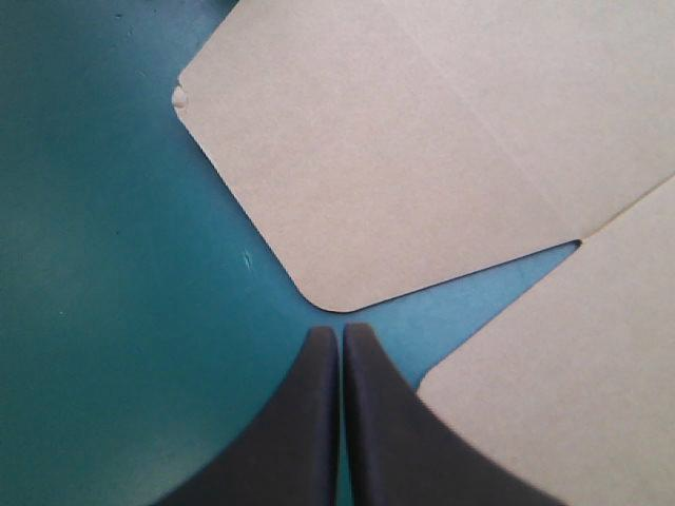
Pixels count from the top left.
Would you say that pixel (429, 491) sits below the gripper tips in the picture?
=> yes
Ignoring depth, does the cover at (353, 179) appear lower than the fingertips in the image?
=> no
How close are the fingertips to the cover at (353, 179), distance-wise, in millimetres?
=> 107 mm
